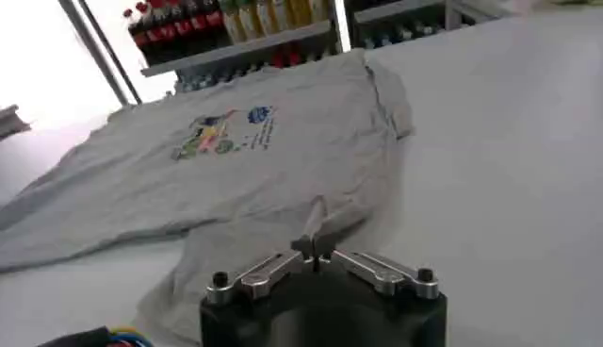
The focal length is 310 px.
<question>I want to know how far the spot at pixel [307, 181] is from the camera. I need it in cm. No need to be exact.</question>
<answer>Its depth is about 33 cm.</answer>
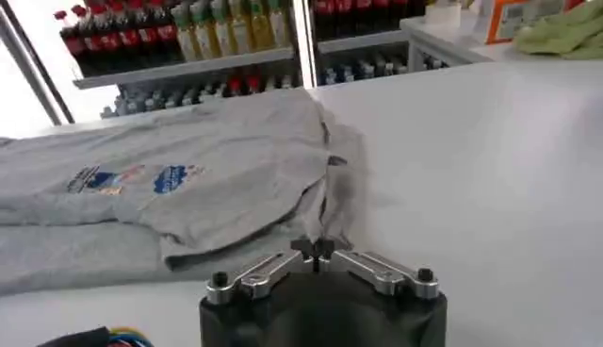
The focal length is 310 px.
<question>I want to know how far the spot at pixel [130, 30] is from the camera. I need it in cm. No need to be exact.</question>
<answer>Its depth is about 117 cm.</answer>
